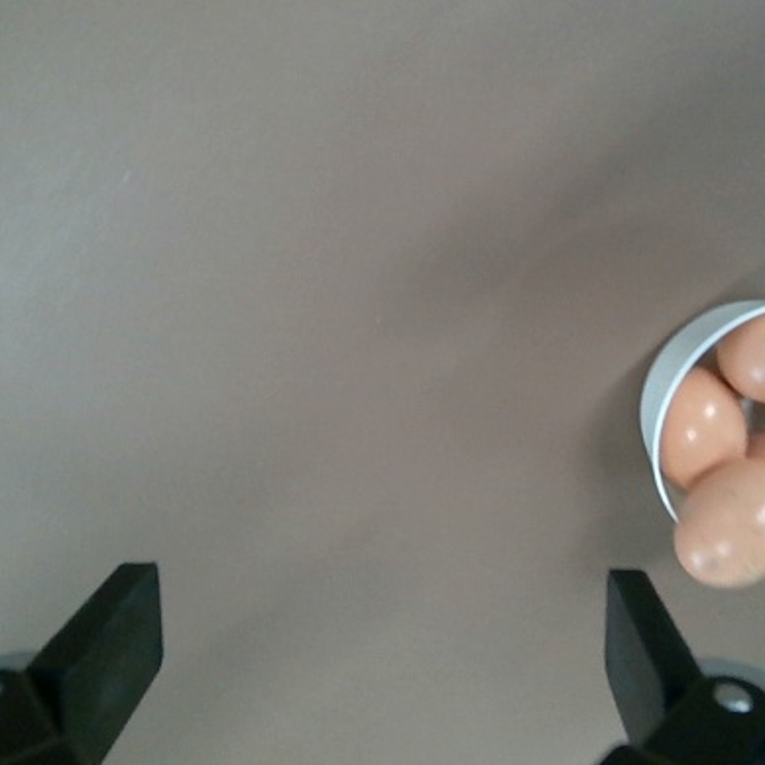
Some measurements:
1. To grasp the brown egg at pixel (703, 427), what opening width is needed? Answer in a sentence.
My estimate is 1.4 inches.
